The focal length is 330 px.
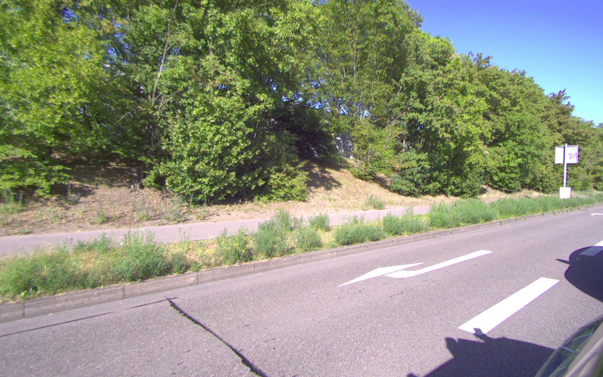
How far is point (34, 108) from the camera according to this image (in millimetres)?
7952

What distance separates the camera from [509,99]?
26.9 m

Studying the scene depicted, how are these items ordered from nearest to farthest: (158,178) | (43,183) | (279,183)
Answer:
(43,183), (158,178), (279,183)

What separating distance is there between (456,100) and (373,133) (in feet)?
15.9

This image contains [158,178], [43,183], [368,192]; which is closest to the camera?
[43,183]

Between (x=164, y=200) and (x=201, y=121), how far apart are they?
262 centimetres

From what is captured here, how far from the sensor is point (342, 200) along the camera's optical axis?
14606mm

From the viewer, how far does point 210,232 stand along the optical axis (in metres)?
7.84

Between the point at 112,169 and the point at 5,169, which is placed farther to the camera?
the point at 112,169

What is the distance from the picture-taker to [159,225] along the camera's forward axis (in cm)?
867

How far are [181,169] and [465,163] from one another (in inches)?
716

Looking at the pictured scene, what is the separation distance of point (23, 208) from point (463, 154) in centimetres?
2159

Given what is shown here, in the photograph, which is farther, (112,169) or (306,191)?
(306,191)

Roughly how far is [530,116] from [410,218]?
21850mm

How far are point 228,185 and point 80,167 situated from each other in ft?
15.0

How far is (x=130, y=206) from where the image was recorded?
30.6 feet

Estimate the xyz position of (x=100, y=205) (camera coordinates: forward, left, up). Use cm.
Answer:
(853, 513, -42)

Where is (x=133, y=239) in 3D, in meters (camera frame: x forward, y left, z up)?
(6.71, 3.35, -0.99)

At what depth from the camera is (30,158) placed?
9.44m

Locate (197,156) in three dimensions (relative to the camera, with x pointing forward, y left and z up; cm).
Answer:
(1031, 321, 94)

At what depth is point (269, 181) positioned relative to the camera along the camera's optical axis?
12.4 metres

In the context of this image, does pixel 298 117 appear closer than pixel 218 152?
No

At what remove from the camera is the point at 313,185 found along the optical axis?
50.2 feet
